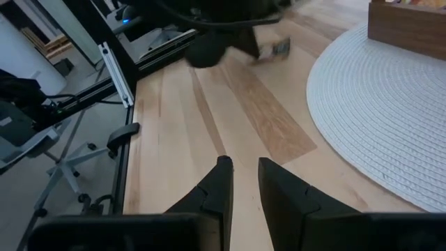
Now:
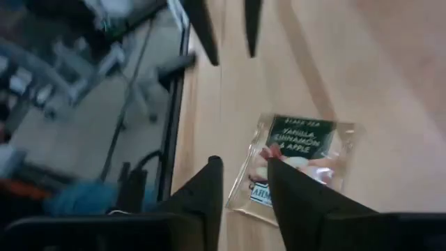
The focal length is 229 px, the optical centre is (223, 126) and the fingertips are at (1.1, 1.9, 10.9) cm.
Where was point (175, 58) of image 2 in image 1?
[123, 127]
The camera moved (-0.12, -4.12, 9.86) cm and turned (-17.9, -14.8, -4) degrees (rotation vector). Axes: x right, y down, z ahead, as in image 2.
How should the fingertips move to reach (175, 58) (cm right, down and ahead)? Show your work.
Same point in image 1: (123, 127)
Lens distortion: small, but the point shifts too little to triangulate reliably
Depth by eye ≈ 29.8 cm
Right of the camera = (x - centre x) * depth / focal length = (175 - 223) * 29.8 / 229 = -6.2 cm
Down from the camera = (y - centre y) * depth / focal length = (58 - 126) * 29.8 / 229 = -8.8 cm
Offset = (right, down, depth) - fingertips = (-6.2, -8.8, 29.8) - (1.1, 1.9, 10.9) = (-7.3, -10.7, 18.9) cm
Is that point where the fingertips would close? no
